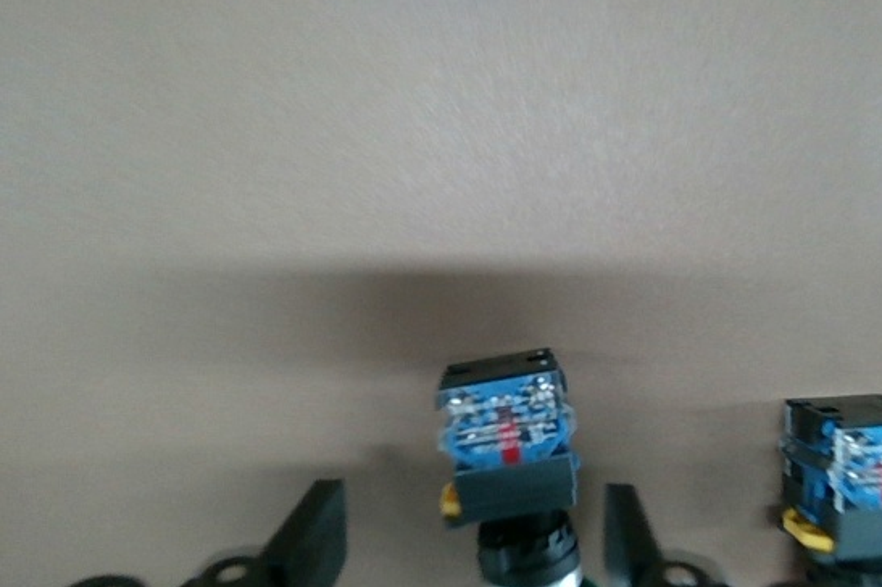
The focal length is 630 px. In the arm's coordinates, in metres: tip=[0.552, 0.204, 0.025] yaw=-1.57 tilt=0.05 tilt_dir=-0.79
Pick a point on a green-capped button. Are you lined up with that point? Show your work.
Green-capped button: at (516, 516)
Spot straight below the gripper: (479, 504)
Offset right in the picture ~ 0.011 m
Offset up in the picture ~ -0.005 m
Picture right, in the arm's axes = (cos(yaw), sin(yaw)) = (cos(-1.57), sin(-1.57)) = (0.001, -1.000)
Picture up, in the arm's axes = (-sin(yaw), cos(yaw)) = (1.000, 0.001)
Move = offset right * picture right + offset up * picture up = 0.011 * (0.001, -1.000) + (-0.005) * (1.000, 0.001) = (-0.005, -0.011) m
Goal = tip + move = (0.552, 0.204) + (-0.005, -0.011) = (0.547, 0.193) m
Length of the move = sqrt((-0.005)**2 + (-0.011)**2) = 0.012 m
Lined up (within 0.02 m)? 0.012 < 0.02, so yes
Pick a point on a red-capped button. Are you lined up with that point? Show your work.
Red-capped button: at (865, 492)
Spot straight below the gripper: (479, 504)
Offset right in the picture ~ 0.107 m
Offset up in the picture ~ 0.000 m
Picture right, in the arm's axes = (cos(yaw), sin(yaw)) = (cos(-1.57), sin(-1.57)) = (0.001, -1.000)
Picture up, in the arm's axes = (-sin(yaw), cos(yaw)) = (1.000, 0.001)
Move = offset right * picture right + offset up * picture up = 0.107 * (0.001, -1.000) + 0.000 * (1.000, 0.001) = (0.000, -0.107) m
Goal = tip + move = (0.552, 0.204) + (0.000, -0.107) = (0.552, 0.097) m
Length of the move = sqrt(0.000**2 + (-0.107)**2) = 0.107 m
Lined up (within 0.02 m)? 0.107 >= 0.02, so no
